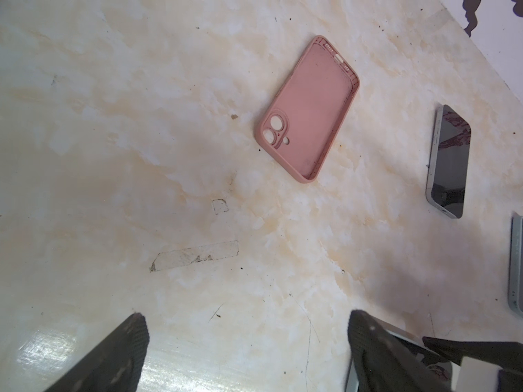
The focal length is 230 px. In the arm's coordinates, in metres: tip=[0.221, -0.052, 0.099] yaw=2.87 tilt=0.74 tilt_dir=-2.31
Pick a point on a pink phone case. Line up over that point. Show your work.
Pink phone case: at (315, 98)
Spot straight below the gripper: (198, 289)
Offset right in the image ≈ 0.117 m
Offset up in the image ≈ 0.175 m
Image right, in the arm's axes = (cos(yaw), sin(yaw)) = (cos(2.87), sin(2.87)) = (-0.963, 0.268)
Image up, in the arm's axes = (-sin(yaw), cos(yaw)) = (-0.268, -0.963)
Move = offset right × image right + offset up × image up = 0.117 × (-0.963, 0.268) + 0.175 × (-0.268, -0.963) = (-0.160, -0.137) m
New position = tip + move = (0.221, -0.052) + (-0.160, -0.137) = (0.061, -0.189) m
Distance to move = √((-0.160)² + (-0.137)²) = 0.211 m
Lined up already (within 0.02 m)? 0.211 ≥ 0.02, so no
